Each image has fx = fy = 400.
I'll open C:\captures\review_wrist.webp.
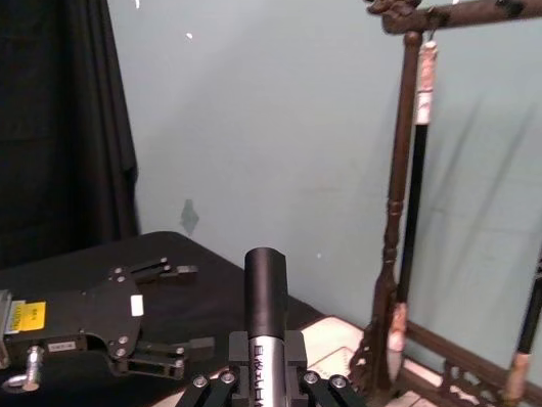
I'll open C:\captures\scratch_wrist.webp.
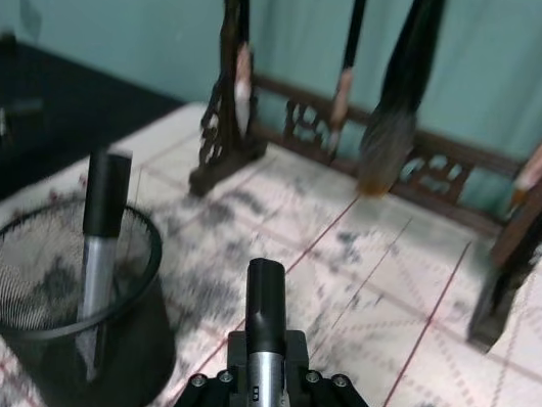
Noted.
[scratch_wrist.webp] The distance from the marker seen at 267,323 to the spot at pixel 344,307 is 118 mm.
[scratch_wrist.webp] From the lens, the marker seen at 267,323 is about 158 mm away.
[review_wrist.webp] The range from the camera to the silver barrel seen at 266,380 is 146 mm.
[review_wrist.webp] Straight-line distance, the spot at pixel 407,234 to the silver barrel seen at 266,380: 187 mm.
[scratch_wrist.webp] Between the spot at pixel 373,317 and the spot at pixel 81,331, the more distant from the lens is the spot at pixel 373,317.
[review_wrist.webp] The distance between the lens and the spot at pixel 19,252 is 804 mm.
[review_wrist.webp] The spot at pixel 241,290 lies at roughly 593 mm from the camera.
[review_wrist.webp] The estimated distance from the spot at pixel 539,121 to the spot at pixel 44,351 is 414 mm.
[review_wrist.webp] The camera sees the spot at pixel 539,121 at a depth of 328 mm.
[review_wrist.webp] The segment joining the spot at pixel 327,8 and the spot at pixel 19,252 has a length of 754 mm.
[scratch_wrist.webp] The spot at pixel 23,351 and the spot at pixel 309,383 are 116 mm apart.
